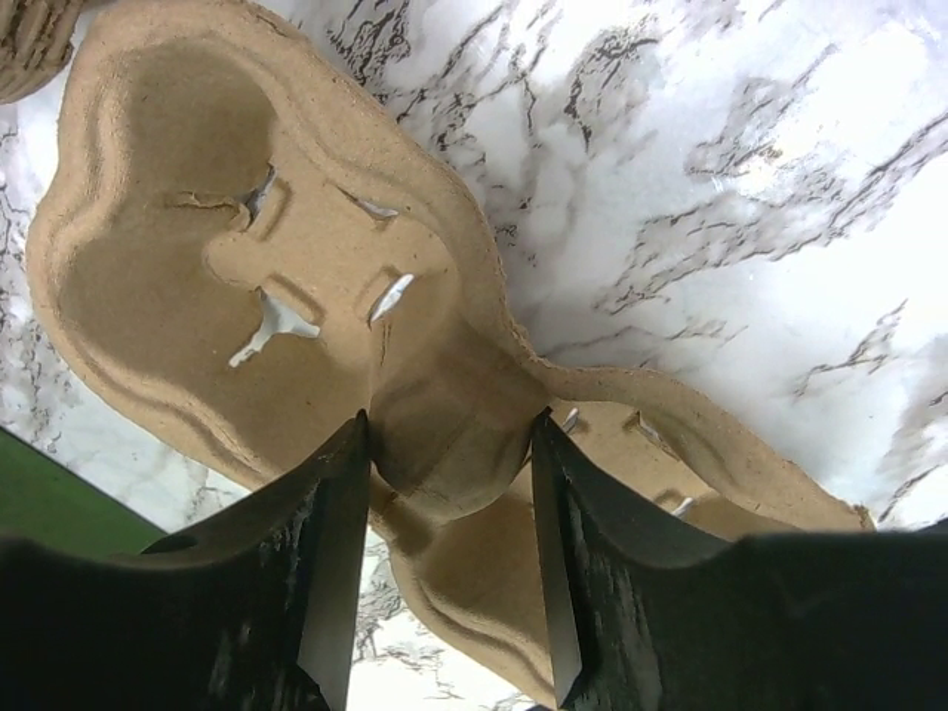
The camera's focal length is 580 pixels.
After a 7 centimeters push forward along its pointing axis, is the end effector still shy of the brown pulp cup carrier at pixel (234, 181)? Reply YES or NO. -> NO.
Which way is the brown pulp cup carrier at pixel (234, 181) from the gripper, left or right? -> That's left.
